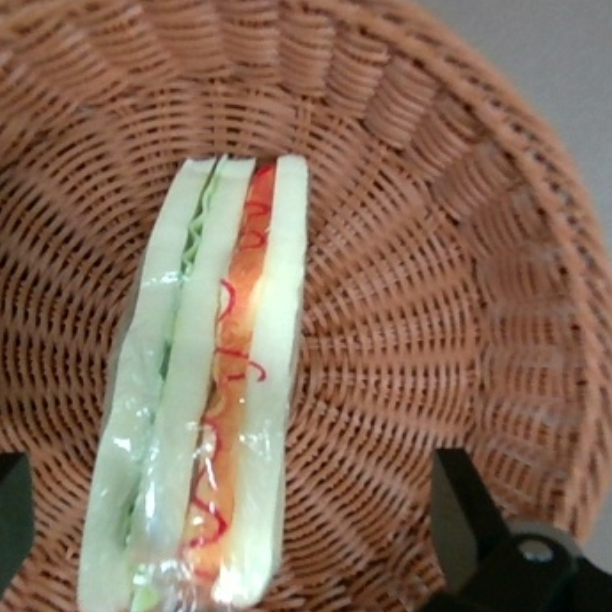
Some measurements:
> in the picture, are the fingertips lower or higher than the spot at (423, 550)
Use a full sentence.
In the picture, the fingertips appear higher than the spot at (423, 550).
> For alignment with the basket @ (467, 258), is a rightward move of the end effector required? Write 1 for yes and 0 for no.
1
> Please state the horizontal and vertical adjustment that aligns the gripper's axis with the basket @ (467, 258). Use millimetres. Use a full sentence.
The sideways and vertical offset from the gripper's axis to the basket @ (467, 258) is 67 millimetres right and 30 millimetres up.
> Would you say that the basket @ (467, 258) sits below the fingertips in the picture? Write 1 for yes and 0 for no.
0.
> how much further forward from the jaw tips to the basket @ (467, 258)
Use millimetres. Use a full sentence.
In the gripper's forward direction, the gap from the tips to the basket @ (467, 258) measures 115 millimetres.
